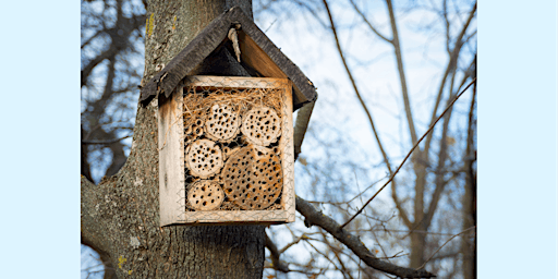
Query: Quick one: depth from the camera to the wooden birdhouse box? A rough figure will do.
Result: It's about 1188 millimeters away.
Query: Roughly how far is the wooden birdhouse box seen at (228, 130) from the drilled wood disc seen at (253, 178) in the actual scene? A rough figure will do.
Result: ~90 millimeters
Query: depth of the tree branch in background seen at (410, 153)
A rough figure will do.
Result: I'd say 1281 millimeters.
